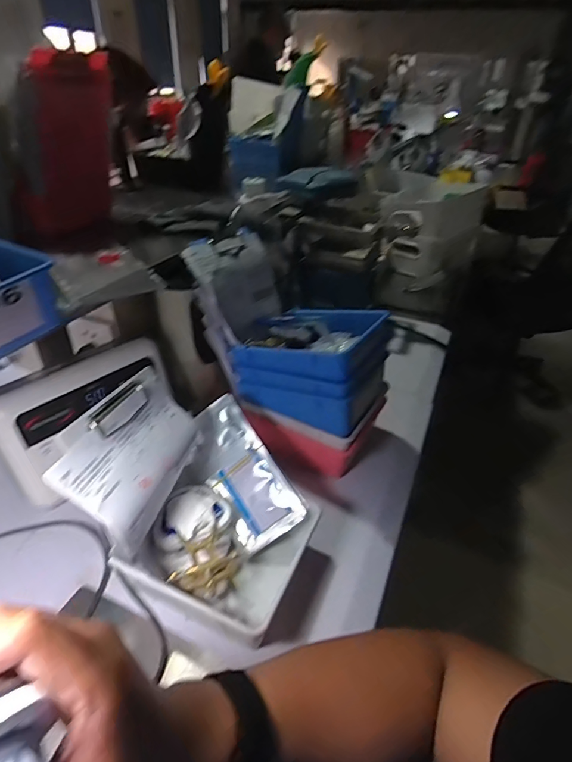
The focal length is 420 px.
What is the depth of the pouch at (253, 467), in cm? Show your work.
Edge pixels: (201, 412), (286, 534)
Actual size ≈ 17.6 cm
Size in the image = √((286 − 201)² + (534 − 412)²) = 149 px
Depth = focal length × actual size ÷ size in the image = 420 × 17.6 ÷ 149 = 49.6 cm
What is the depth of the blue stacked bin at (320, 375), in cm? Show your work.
Edge pixels: (228, 354), (388, 354)
Actual size ≈ 22.0 cm
Size in the image = 388 − 228 = 160 px
Depth = focal length × actual size ÷ size in the image = 420 × 22.0 ÷ 160 = 57.8 cm
